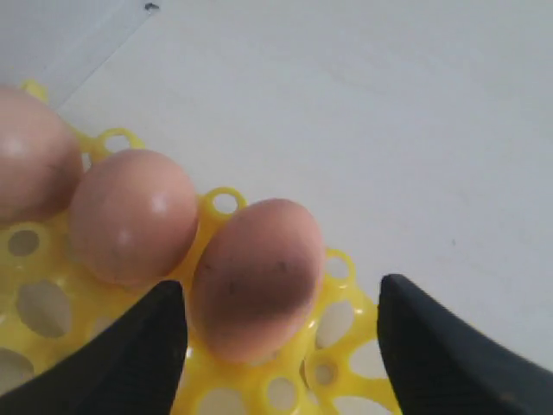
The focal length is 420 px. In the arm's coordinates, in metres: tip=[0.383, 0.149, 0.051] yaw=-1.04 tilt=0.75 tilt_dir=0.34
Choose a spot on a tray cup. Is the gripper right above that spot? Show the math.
Tray cup: pixel (260, 380)
Spot straight below the gripper: (274, 313)
Error right in the picture ≈ 0.001 m
Error up in the picture ≈ -0.019 m
Picture right, in the arm's axes = (cos(yaw), sin(yaw)) = (cos(-1.04), sin(-1.04)) = (0.506, -0.862)
Picture up, in the arm's axes = (-sin(yaw), cos(yaw)) = (0.862, 0.506)
Move = error right × picture right + error up × picture up = 0.001 × (0.506, -0.862) + (-0.019) × (0.862, 0.506) = (-0.016, -0.010) m
Target = tip + move = (0.383, 0.149) + (-0.016, -0.010) = (0.367, 0.139) m
Distance to move = √((-0.016)² + (-0.010)²) = 0.019 m
Lined up (within 0.02 m)? 0.019 < 0.02, so yes
